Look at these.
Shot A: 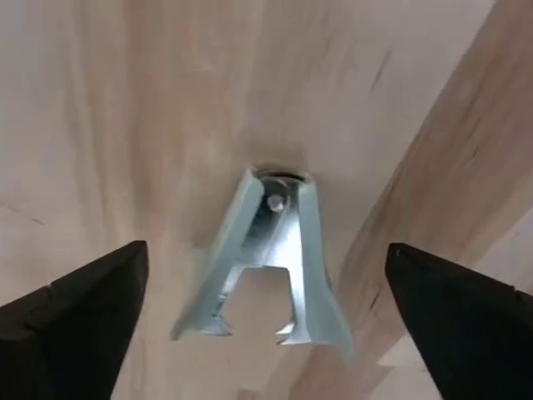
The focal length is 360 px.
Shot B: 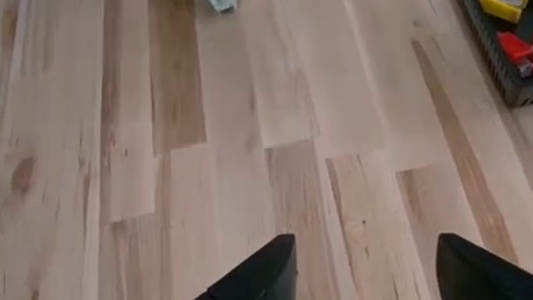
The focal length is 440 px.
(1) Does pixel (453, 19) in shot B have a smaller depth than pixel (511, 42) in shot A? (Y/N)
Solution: N.
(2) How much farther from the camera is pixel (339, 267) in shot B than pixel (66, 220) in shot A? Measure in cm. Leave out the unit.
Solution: 17.6
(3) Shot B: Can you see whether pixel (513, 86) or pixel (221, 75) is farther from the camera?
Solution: pixel (221, 75)
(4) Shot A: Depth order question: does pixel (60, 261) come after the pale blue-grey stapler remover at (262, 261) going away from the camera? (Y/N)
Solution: Y.
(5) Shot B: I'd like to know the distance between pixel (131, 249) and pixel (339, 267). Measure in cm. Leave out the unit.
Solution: 15.1
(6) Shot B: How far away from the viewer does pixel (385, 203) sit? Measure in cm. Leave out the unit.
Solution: 29.9
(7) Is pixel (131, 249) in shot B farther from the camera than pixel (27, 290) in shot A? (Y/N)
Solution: Y.
